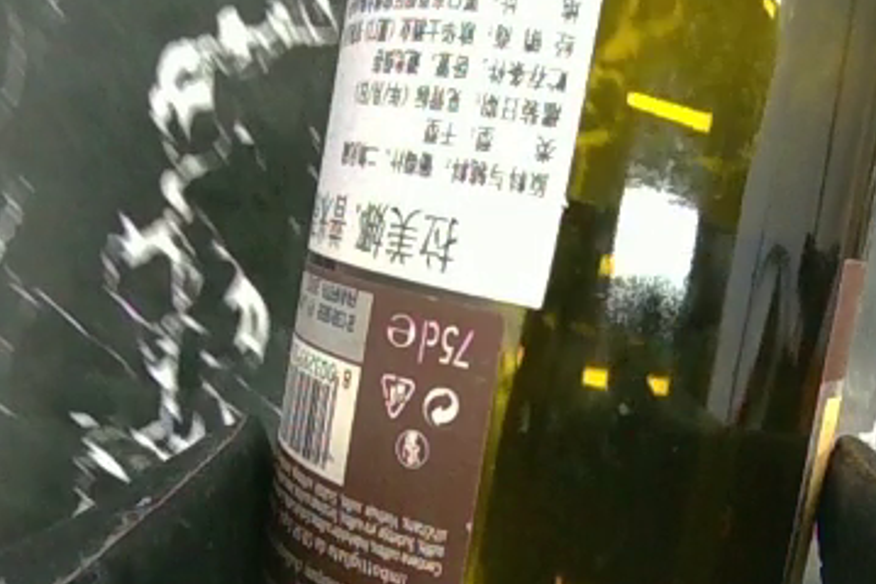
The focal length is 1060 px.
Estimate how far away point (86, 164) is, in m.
0.328
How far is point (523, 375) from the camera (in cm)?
11.1
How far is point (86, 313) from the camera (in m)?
0.339
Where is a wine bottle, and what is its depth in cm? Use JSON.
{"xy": [630, 8], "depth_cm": 10.7}
